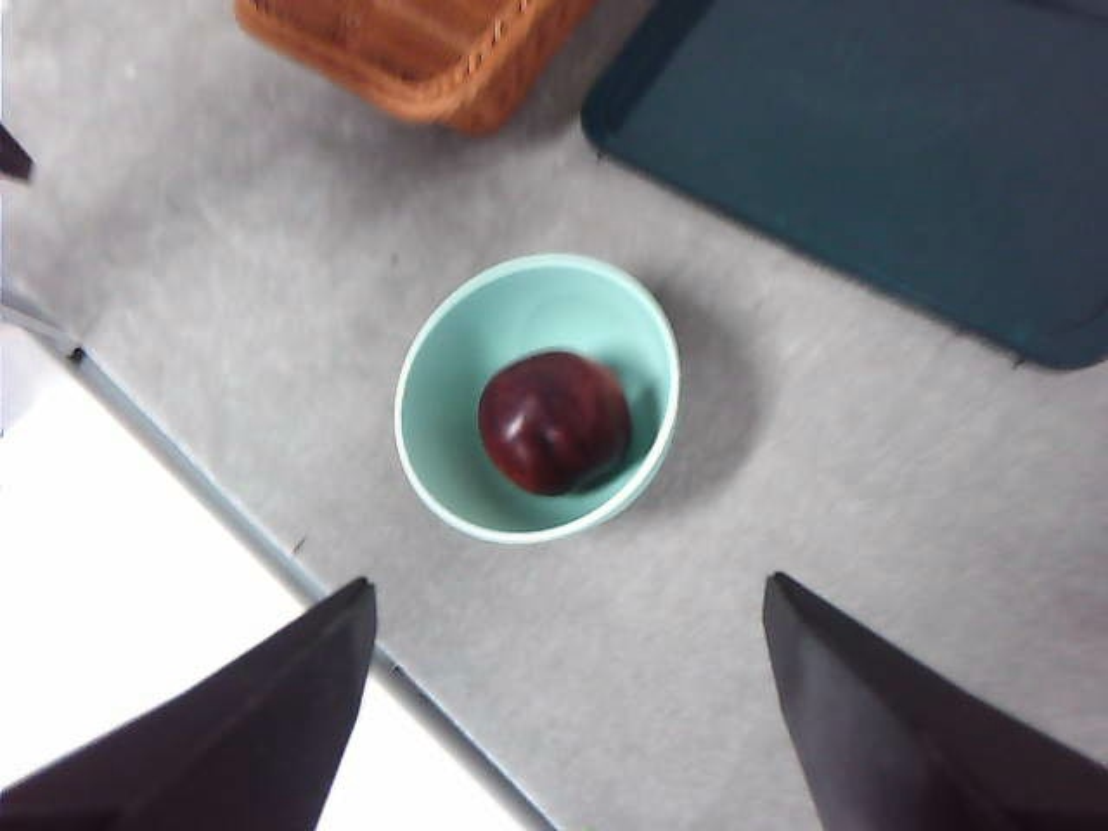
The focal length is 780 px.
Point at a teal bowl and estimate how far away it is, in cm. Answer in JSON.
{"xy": [547, 302], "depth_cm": 33.3}
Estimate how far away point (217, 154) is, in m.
0.497
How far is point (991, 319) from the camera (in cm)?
30.9
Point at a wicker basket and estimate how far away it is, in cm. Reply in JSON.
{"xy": [402, 51], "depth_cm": 45.7}
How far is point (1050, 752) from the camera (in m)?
0.074
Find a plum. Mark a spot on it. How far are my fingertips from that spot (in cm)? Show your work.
Where the fingertips would meet: pixel (573, 600), depth: about 12.3 cm
Plum: pixel (551, 411), depth: about 30.0 cm
Forward = object depth - fingertip depth = 30.0 - 12.3 = 17.7 cm
Right of the fingertips: about -0.7 cm
Down from the fingertips: about -3.0 cm
Total distance = sqrt(forward^2 + right^2 + down^2) = sqrt(17.7^2 + (-0.7)^2 + (-3.0)^2) = 18.0 cm
